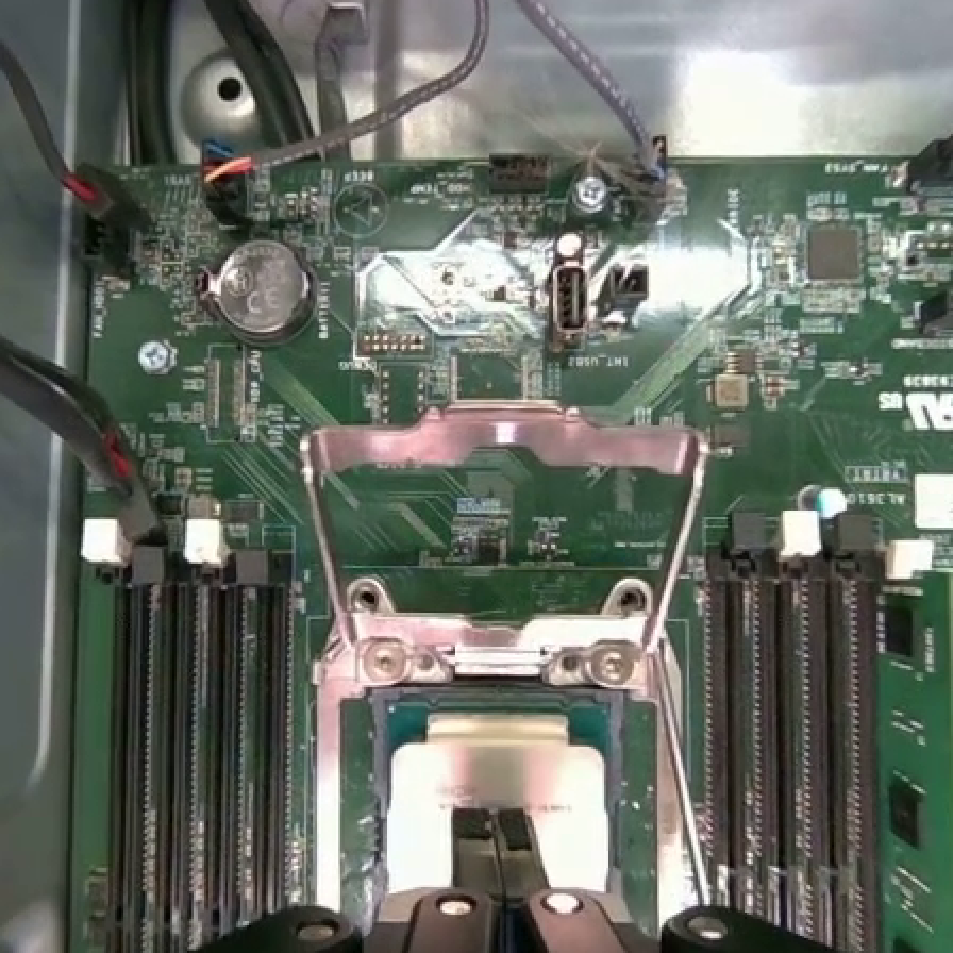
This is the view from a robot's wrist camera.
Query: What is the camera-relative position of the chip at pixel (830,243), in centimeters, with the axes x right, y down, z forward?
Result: (8.1, -5.2, 18.0)
